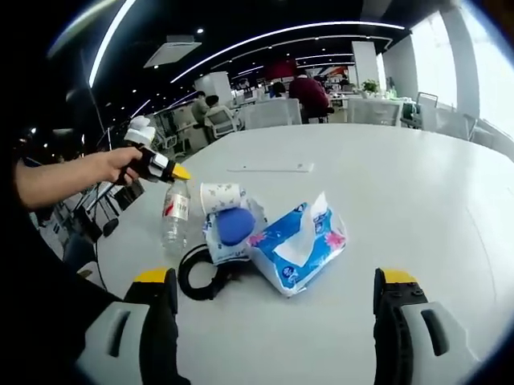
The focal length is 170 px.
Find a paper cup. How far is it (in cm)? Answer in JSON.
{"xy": [218, 196], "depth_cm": 35.0}
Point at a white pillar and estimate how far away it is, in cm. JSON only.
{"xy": [214, 83], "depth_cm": 435.4}
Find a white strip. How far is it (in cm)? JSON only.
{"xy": [211, 56], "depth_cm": 327.2}
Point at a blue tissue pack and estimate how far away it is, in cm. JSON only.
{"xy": [299, 244], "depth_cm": 20.4}
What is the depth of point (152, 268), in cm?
29.0
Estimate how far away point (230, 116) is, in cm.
265.5
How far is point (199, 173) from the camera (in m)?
0.671
